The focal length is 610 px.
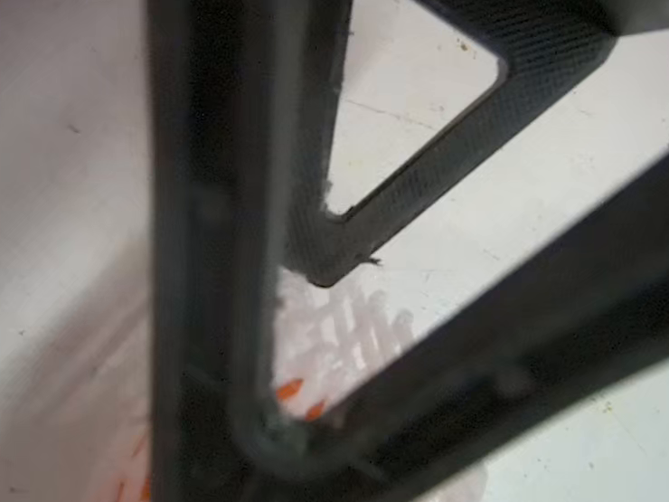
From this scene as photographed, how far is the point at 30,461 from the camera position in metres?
0.135

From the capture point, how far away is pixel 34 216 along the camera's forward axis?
149mm

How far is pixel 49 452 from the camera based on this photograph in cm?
13.7

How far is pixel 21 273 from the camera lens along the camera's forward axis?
144 mm

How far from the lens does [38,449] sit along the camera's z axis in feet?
0.446

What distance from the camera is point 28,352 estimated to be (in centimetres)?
14.0

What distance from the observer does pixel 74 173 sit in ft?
0.512

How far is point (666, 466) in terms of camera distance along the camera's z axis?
0.213m
